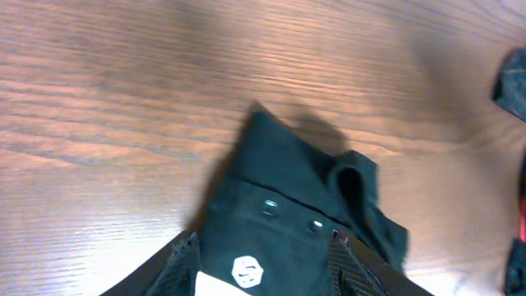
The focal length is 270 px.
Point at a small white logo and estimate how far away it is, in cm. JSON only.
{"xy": [247, 270], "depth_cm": 22.0}
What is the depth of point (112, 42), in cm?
24.2
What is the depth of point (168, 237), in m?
0.25
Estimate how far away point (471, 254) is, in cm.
39.8
